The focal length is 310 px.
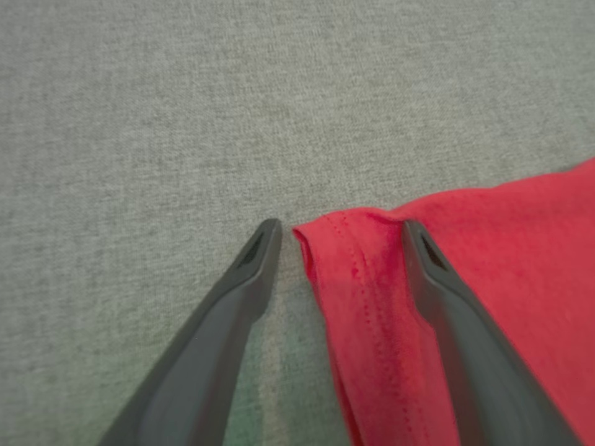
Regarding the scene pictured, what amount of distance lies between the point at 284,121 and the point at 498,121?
8.4cm

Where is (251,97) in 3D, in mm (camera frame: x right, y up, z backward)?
(-17, 47, -113)

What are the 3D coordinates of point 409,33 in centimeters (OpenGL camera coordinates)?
(4.8, 8.2, -12.2)

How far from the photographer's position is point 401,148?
0.107 metres

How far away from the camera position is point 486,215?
0.317 ft

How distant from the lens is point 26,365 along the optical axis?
9.2 centimetres

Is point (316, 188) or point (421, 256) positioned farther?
point (316, 188)

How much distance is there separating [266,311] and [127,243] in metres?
0.048

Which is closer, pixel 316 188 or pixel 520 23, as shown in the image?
pixel 316 188

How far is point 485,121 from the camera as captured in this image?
10.9 centimetres

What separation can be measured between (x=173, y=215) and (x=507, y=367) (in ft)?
0.323

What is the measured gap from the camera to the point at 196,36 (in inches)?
4.78

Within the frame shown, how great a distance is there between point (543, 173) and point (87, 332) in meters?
0.163

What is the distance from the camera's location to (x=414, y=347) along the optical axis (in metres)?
0.089

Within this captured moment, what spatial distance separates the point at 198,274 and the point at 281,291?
26mm

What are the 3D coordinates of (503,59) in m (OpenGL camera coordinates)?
(0.090, 0.072, -0.118)

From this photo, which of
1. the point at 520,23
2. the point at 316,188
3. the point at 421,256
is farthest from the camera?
the point at 520,23

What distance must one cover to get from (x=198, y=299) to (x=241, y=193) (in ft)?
0.117

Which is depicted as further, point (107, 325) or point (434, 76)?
point (434, 76)

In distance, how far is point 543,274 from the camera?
9.2 centimetres

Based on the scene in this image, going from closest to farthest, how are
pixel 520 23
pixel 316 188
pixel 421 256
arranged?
pixel 421 256, pixel 316 188, pixel 520 23

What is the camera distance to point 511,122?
4.29 inches

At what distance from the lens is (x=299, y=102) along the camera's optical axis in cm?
11.2
